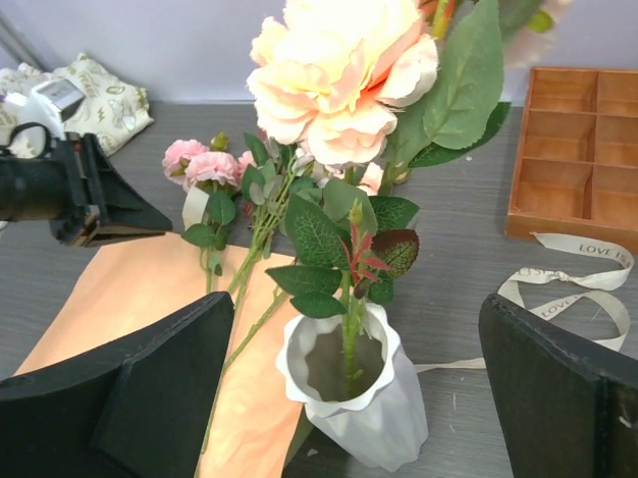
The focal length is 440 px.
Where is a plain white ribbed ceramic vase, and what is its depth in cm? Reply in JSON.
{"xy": [373, 423], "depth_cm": 25.9}
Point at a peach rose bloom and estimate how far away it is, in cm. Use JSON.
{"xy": [346, 60], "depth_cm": 14.1}
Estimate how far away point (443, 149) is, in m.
0.164
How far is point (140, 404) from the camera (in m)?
0.089
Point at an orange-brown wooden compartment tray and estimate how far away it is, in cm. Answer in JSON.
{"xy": [604, 188], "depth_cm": 53.5}
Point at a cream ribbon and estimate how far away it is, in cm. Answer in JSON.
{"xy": [577, 245], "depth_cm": 50.1}
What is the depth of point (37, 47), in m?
0.771
